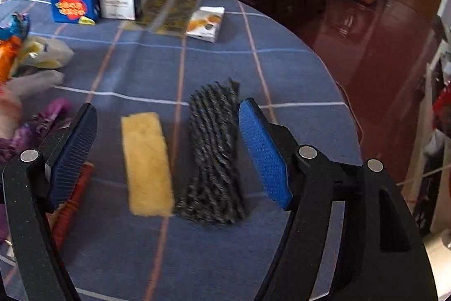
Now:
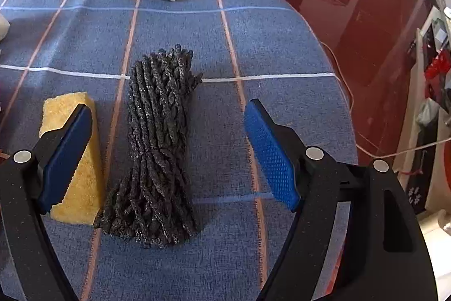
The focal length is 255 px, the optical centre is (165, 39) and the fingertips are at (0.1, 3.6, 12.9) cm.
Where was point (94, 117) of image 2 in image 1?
[160, 133]
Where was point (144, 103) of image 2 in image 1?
[206, 121]
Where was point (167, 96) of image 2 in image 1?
[224, 115]
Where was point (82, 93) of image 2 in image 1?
[155, 113]
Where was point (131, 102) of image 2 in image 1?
[193, 120]
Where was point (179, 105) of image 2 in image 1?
[234, 122]
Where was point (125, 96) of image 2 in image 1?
[183, 117]
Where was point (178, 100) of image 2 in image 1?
[232, 119]
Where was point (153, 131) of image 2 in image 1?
[215, 140]
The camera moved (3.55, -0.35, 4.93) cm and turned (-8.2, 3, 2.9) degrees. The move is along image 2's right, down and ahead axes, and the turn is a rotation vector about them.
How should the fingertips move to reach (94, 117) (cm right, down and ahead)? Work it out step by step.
Match in image 1: (160, 133)
Lens distortion: too large to triangulate
Depth: about 15.8 cm
Right of the camera: about -4.7 cm
Down from the camera: about 5.2 cm
Offset = (right, down, depth) - fingertips = (-4.7, 5.2, 15.8) - (0.1, 3.6, 12.9) = (-4.8, 1.6, 2.9) cm
Between the fingers? no
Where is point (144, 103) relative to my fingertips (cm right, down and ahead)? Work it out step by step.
Match in image 1: (206, 121)
Lens distortion: small
Corrected for the turn = (206, 121) rotated by (8.2, -3, -2.9) degrees = (194, 80)
Disparity in x = 194 - 144 = 50 px
Pixels from centre = 194 - 165 = 29 px
Depth = (focal length * move right - pixels from centre * move ahead) / disparity = (255 * 3.55 - 29 * 4.93) / 50 = (905.25 - 142.97) / 50 = 762.28 / 50 = 15.2 cm
Right of the camera = (x - centre x) * depth / focal length = (144 - 165) * 15.2 / 255 = -1.3 cm
Down from the camera = (y - centre y) * depth / focal length = (103 - 39) * 15.2 / 255 = 3.8 cm
Offset = (right, down, depth) - fingertips = (-1.3, 3.8, 15.2) - (0.1, 3.6, 12.9) = (-1.4, 0.2, 2.3) cm
Between the fingers? no
